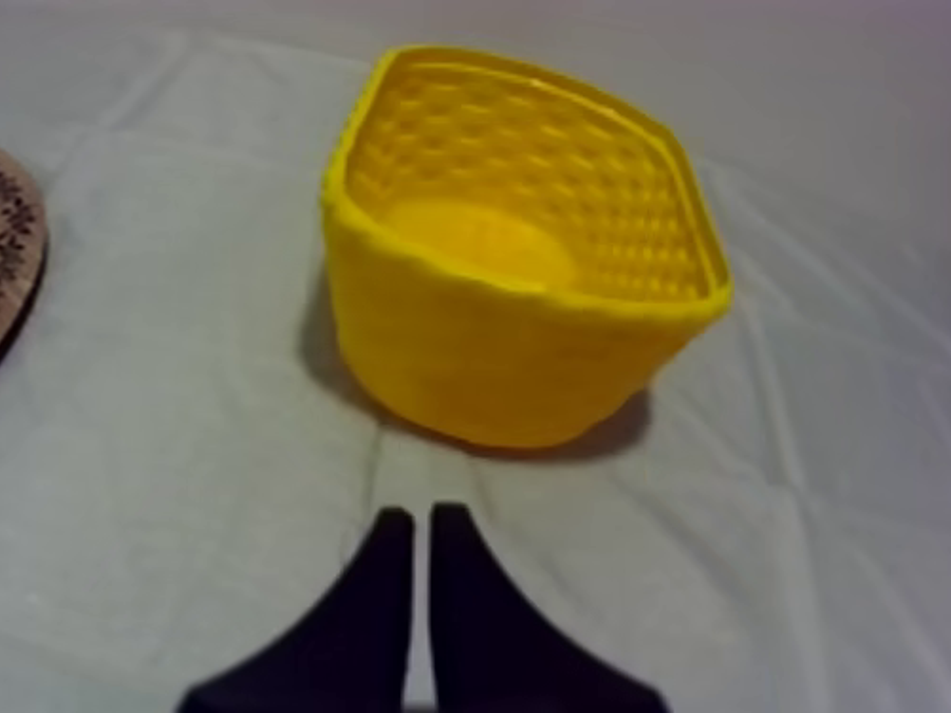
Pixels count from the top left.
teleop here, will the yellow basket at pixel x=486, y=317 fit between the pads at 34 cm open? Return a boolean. True
